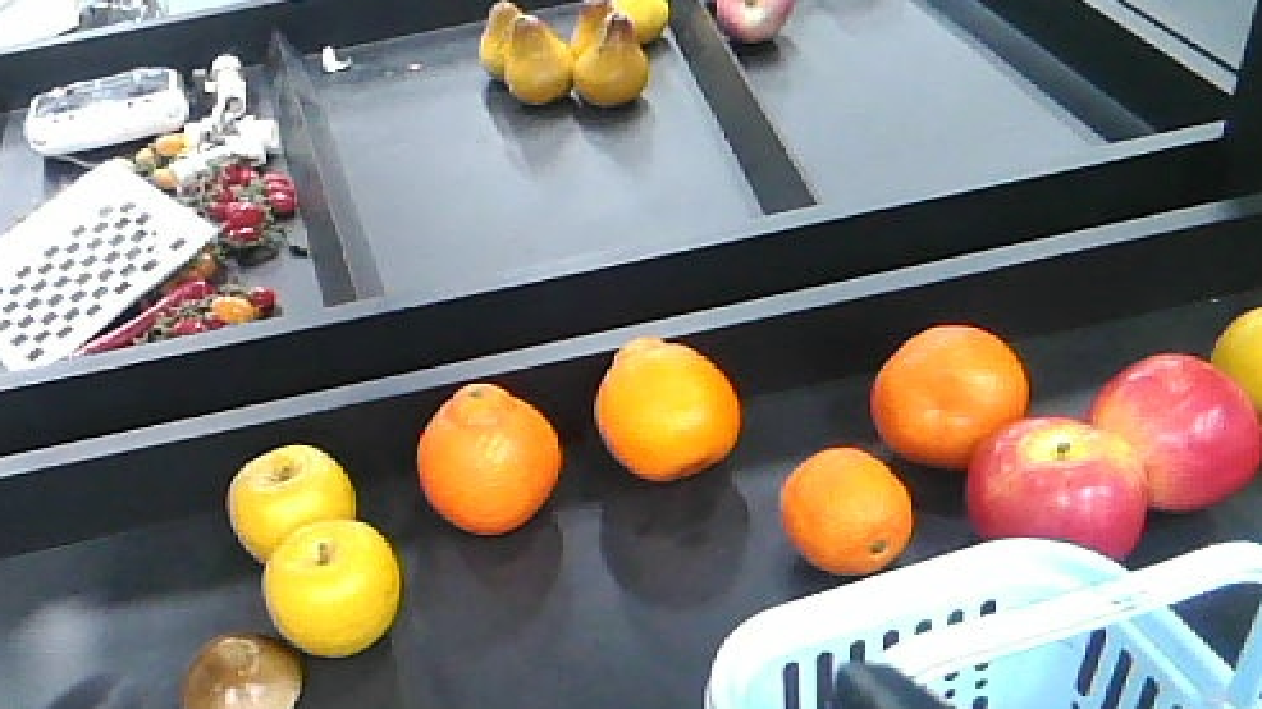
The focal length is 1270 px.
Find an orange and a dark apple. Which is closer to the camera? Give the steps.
Orange: pixel (485, 454), depth ≈ 78.2 cm
Dark apple: pixel (1055, 477), depth ≈ 69.0 cm
Comparison: 69.0 < 78.2
Closer: dark apple
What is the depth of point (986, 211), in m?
0.965
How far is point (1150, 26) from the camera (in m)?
1.122
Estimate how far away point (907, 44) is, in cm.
130.5
